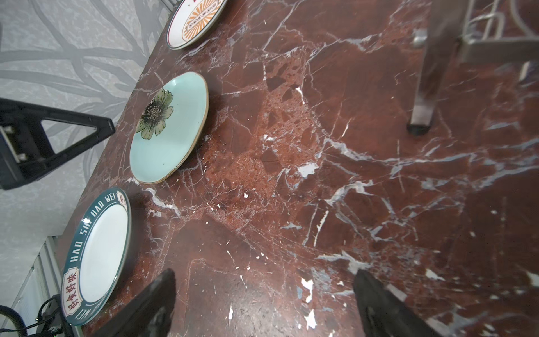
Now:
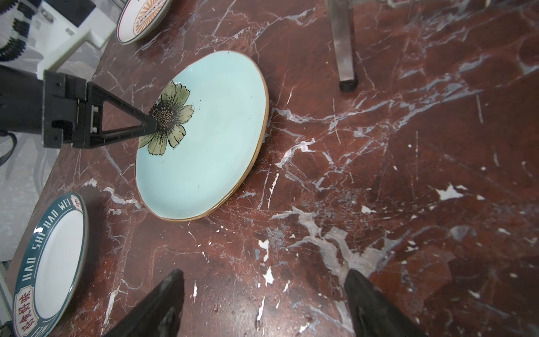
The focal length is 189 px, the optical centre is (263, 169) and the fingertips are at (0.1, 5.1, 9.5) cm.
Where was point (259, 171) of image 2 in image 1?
[306, 204]
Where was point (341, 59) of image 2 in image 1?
[419, 99]
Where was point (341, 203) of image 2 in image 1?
[401, 260]
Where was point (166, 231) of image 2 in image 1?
[204, 245]
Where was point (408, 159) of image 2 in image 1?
[490, 227]
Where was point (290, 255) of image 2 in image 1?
[336, 303]
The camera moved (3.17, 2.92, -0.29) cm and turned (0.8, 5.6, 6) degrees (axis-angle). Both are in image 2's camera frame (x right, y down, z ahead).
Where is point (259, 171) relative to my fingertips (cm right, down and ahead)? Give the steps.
Match in image 1: (306, 204)
Lens distortion: small
Without the rotation = (306, 204) rotated by (-0.8, -5.6, -6) degrees = (291, 202)
Disparity in x = 291 - 259 = 32 px
Pixels from centre = 291 - 263 = 28 px
Depth = (focal length · move right - pixels from centre · move ahead) / disparity = (189 · 3.17 - 28 · (-0.29)) / 32 = (599.13 - (-8.12)) / 32 = 607.25 / 32 = 19.0 cm
Right of the camera = (x - centre x) · depth / focal length = (259 - 263) · 19.0 / 189 = -0.4 cm
Down from the camera = (y - centre y) · depth / focal length = (171 - 169) · 19.0 / 189 = 0.2 cm
From the fingertips = (right, down, depth) - fingertips = (-0.4, 0.2, 19.0) - (0.1, 5.1, 9.5) = (-0.5, -4.9, 9.5) cm
Is that point where the fingertips would close? no
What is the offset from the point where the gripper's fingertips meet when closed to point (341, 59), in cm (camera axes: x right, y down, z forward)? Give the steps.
Match in image 1: (419, 99)
Lens distortion: small
Without the rotation = (419, 99) rotated by (-0.8, -5.6, -6) degrees = (382, 93)
Disparity in x = 382 - 341 = 41 px
Pixels from centre = 382 - 263 = 119 px
Depth = (focal length · move right - pixels from centre · move ahead) / disparity = (189 · 3.17 - 119 · (-0.29)) / 41 = (599.13 - (-34.51)) / 41 = 633.64 / 41 = 15.5 cm
Right of the camera ≈ 6.4 cm
Down from the camera ≈ -8.4 cm
From the fingertips = (right, down, depth) - fingertips = (6.4, -8.4, 15.5) - (0.1, 5.1, 9.5) = (6.3, -13.5, 6.0) cm
Is that point where the fingertips would close? no
